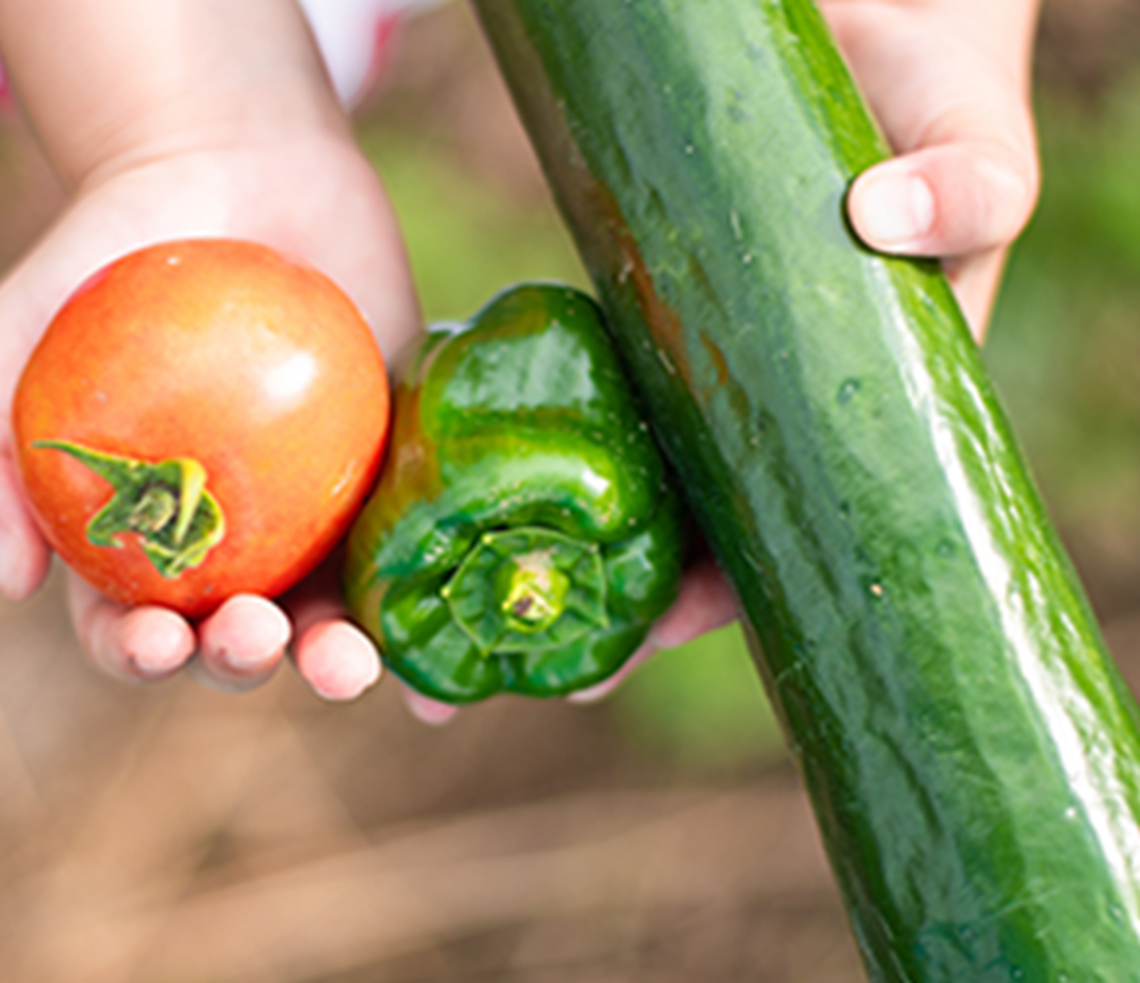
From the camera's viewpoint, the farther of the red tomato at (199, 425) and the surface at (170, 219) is the surface at (170, 219).
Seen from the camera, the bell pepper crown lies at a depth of 290 millimeters.
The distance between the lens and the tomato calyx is 261 millimeters.
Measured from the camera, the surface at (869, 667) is 270 millimeters away.
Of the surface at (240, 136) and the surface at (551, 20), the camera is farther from the surface at (240, 136).
